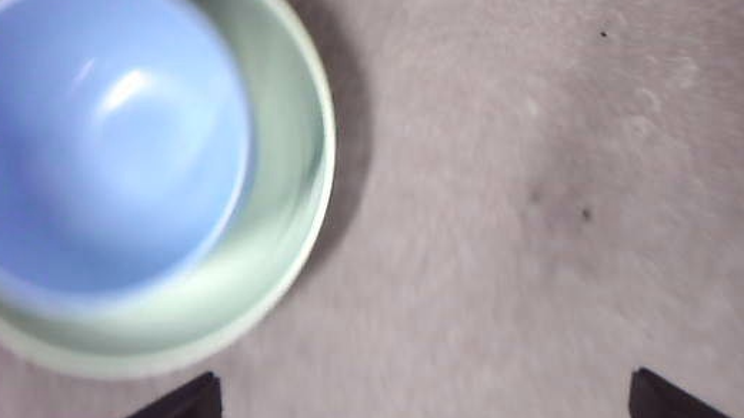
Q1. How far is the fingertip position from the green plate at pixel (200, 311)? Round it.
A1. Close to 20 centimeters.

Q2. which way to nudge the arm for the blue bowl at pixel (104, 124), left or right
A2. Looks like left.

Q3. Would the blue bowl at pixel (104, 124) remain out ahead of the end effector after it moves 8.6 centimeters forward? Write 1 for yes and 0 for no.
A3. 1

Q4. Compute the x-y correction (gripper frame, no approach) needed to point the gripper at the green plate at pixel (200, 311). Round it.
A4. Go 10 centimeters left and 7 centimeters down.

